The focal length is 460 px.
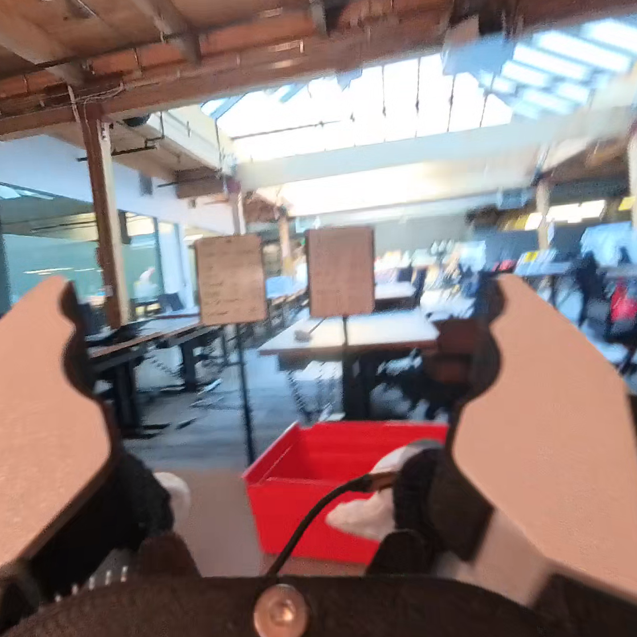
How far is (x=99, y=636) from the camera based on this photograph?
48mm

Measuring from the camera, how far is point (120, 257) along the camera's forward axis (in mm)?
4748

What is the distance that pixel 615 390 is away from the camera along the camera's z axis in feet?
0.288

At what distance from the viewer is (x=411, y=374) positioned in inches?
96.91

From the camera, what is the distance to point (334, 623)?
0.165ft

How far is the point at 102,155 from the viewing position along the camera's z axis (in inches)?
179.15

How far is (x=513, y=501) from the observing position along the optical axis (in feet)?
0.223

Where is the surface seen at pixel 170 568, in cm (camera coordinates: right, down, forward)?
(-1.9, 3.1, 5.7)

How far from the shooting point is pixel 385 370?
3.201 m

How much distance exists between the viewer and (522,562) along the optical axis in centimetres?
6.4
